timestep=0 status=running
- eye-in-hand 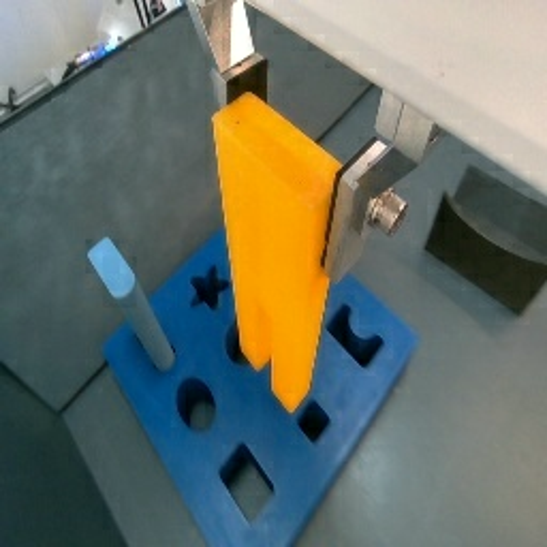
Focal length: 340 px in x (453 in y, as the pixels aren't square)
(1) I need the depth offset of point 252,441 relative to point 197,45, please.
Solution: About -0.143 meters.
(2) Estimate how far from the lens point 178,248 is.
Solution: Roughly 0.428 meters.
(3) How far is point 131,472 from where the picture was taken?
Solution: 0.335 meters.
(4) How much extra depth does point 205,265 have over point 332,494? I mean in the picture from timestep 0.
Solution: Something like 0.070 meters.
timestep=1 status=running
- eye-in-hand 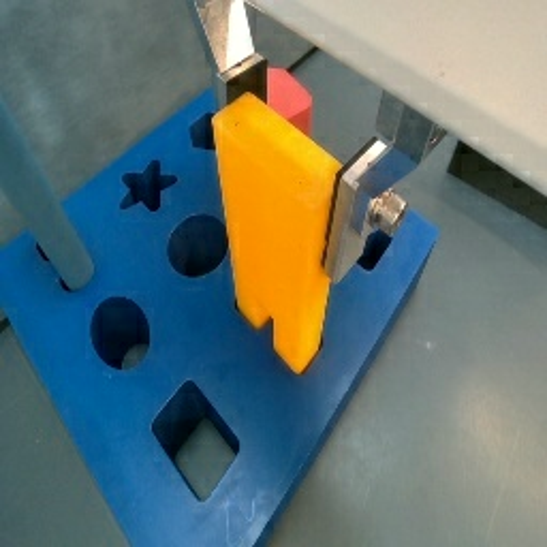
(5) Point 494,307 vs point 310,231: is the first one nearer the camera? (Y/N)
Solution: N
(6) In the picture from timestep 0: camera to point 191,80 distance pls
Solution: 0.432 meters, roughly.
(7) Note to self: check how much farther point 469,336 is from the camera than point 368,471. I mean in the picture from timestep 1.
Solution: Close to 0.040 meters.
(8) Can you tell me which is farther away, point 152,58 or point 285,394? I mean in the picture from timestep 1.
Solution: I'd go with point 152,58.
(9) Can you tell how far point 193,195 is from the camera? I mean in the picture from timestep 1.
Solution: 0.244 meters, roughly.
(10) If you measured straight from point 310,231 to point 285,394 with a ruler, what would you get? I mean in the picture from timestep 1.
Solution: Looks like 0.090 meters.
